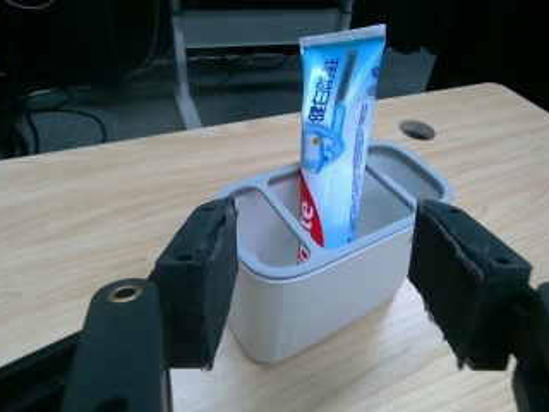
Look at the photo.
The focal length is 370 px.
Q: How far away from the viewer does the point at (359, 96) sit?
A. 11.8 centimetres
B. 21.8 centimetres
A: B
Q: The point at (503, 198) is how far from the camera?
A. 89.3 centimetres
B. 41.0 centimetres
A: B
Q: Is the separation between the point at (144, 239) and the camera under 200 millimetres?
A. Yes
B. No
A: B
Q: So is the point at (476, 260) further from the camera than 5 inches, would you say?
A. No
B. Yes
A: A
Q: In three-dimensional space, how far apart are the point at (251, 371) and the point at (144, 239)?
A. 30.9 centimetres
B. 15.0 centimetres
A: B
